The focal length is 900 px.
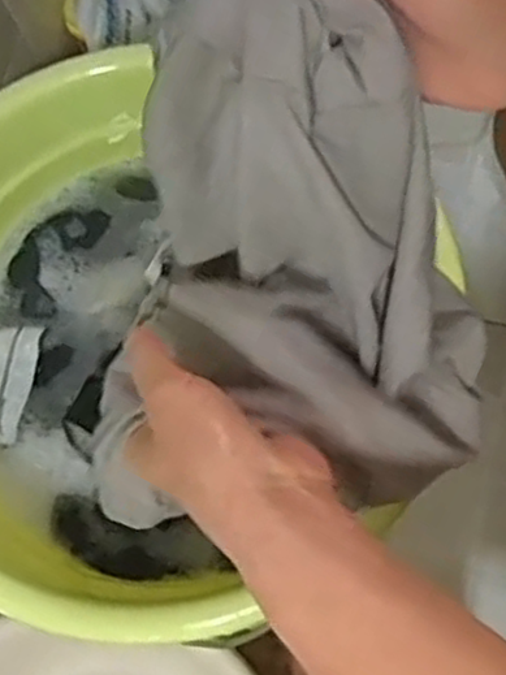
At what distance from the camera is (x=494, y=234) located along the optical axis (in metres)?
0.843

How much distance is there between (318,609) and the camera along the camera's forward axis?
1.097ft

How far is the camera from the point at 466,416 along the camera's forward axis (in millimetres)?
483

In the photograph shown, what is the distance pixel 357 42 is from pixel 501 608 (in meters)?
0.559

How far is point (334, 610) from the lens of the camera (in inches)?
13.04

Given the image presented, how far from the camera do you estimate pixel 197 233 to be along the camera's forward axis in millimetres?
482

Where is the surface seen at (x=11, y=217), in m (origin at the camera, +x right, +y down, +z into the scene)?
(-0.173, -0.086, 0.657)

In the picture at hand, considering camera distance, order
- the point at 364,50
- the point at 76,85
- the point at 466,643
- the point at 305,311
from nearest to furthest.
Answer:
the point at 466,643 < the point at 364,50 < the point at 305,311 < the point at 76,85

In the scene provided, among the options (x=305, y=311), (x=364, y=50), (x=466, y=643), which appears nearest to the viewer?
(x=466, y=643)

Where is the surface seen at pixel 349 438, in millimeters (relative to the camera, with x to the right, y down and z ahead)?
(46, 48, 429)

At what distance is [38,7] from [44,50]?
3.3 cm

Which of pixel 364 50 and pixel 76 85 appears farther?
pixel 76 85

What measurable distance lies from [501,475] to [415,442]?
1.315 ft

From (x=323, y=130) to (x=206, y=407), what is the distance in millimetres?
140

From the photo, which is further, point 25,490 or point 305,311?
point 25,490

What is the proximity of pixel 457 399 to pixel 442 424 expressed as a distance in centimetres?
1.6

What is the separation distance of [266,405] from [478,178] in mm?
499

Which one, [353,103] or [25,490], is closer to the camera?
[353,103]

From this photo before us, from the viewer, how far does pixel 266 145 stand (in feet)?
1.372

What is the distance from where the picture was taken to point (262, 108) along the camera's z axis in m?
0.410

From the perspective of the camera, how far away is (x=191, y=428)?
14.67 inches

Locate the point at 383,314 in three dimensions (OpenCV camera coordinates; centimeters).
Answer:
(6.6, -1.2, 44.9)

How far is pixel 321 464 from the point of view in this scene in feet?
1.277
